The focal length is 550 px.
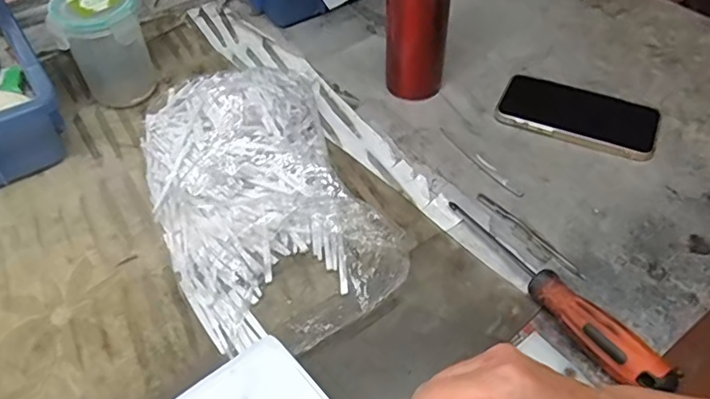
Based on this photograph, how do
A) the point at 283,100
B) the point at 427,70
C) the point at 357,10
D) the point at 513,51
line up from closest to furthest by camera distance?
the point at 283,100, the point at 427,70, the point at 513,51, the point at 357,10

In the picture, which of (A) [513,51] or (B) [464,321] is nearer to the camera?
(B) [464,321]

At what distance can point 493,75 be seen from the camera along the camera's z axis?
0.59 meters

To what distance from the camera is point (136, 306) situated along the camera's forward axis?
1.369 feet

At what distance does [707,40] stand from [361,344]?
1.739 ft

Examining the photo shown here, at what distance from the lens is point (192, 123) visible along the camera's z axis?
1.583ft

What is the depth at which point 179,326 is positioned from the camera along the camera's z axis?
0.41 meters

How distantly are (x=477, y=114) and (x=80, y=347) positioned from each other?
1.336 feet

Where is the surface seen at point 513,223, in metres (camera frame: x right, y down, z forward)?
(0.132, 0.020, 0.461)

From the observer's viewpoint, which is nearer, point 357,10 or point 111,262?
point 111,262

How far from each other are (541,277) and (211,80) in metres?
0.34

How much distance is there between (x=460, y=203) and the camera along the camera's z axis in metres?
0.48

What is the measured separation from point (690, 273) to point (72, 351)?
46.1 centimetres

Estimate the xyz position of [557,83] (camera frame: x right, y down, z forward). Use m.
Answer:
(0.212, -0.122, 0.576)

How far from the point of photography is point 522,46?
62.6cm

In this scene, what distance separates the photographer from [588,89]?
0.57m

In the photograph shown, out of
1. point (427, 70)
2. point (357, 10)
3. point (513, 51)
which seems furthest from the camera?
point (357, 10)

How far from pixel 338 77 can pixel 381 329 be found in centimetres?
30.4

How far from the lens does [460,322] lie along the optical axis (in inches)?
15.85

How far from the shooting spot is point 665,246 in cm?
44.0

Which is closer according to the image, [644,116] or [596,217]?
[596,217]

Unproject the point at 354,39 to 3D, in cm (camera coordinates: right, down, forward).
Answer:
(0.0, -18.8, 64.8)

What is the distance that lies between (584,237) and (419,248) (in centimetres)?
13.5
